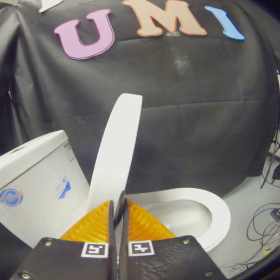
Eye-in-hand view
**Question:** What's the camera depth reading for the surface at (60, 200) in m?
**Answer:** 0.335 m

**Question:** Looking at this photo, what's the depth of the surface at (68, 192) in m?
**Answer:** 0.386 m

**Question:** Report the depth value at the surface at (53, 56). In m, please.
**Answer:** 0.609 m

